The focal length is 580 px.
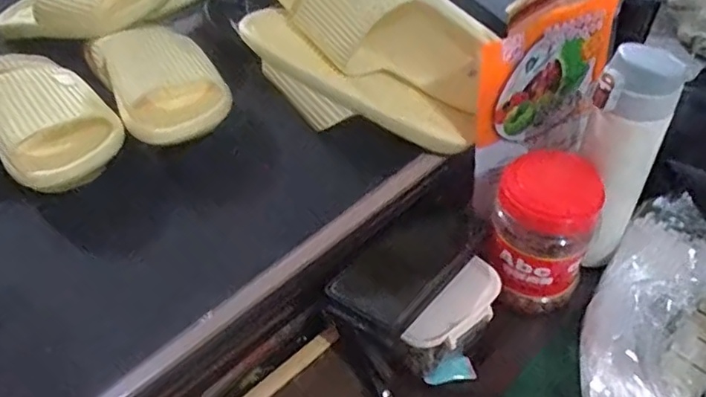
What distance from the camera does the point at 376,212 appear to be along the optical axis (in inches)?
20.99

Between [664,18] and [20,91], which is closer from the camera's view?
[20,91]

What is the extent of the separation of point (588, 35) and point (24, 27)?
0.649 metres

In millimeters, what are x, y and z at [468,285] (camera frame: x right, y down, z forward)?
(99, 75, 499)

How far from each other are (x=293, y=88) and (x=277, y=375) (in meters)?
0.271

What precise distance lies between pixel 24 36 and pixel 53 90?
231 millimetres

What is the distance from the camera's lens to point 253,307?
18.39 inches

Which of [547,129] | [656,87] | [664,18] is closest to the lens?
[656,87]

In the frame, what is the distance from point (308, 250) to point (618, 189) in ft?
0.967

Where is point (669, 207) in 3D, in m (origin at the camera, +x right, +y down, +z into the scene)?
(0.317, 0.009, 0.581)

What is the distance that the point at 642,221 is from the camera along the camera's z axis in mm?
581

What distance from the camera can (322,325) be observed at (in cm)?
55.5

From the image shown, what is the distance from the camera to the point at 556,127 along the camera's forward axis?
1.942ft

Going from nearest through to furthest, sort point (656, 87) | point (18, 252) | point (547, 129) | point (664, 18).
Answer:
1. point (656, 87)
2. point (18, 252)
3. point (547, 129)
4. point (664, 18)

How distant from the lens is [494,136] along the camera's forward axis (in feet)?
1.822

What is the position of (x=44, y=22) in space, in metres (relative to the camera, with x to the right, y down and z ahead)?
(-0.372, -0.212, 0.699)

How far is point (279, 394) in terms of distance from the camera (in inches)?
20.16

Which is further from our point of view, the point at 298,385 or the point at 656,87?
the point at 298,385

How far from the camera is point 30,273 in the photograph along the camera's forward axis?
1.686ft

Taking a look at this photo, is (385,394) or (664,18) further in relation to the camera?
(664,18)

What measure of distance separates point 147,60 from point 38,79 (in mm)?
101

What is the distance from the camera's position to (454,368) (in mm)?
515

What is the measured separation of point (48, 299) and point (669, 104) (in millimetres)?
557
